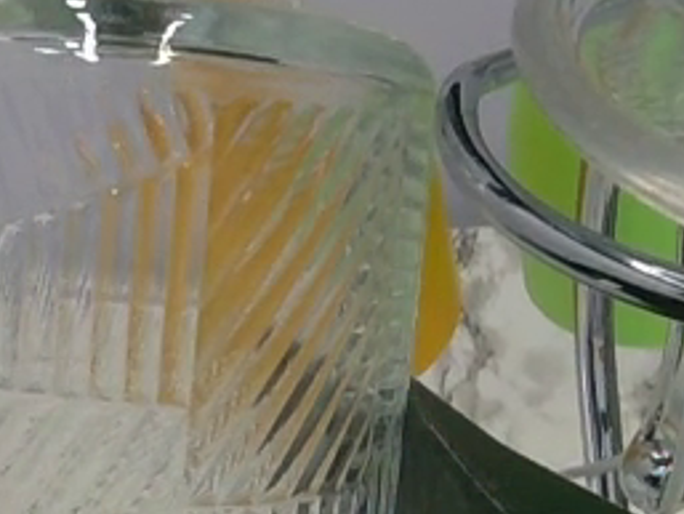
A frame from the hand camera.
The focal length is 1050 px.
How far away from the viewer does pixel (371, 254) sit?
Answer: ~10.6 centimetres
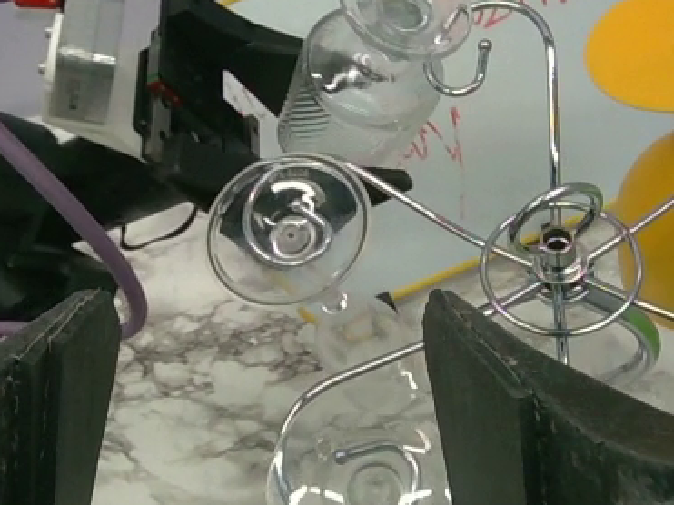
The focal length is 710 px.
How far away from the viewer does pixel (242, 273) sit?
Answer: ~29.1 centimetres
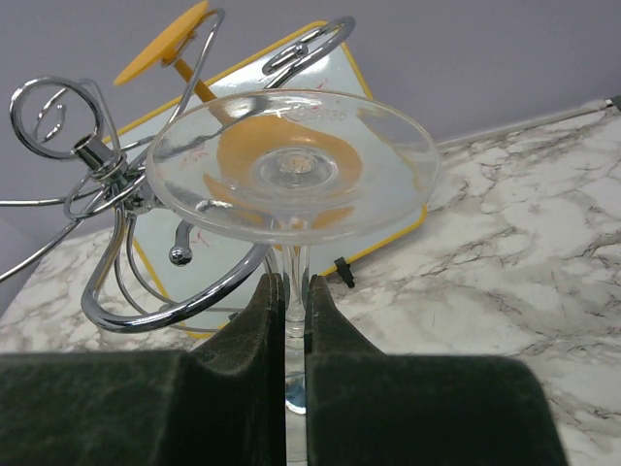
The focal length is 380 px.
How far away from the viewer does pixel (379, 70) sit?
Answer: ~54.2 centimetres
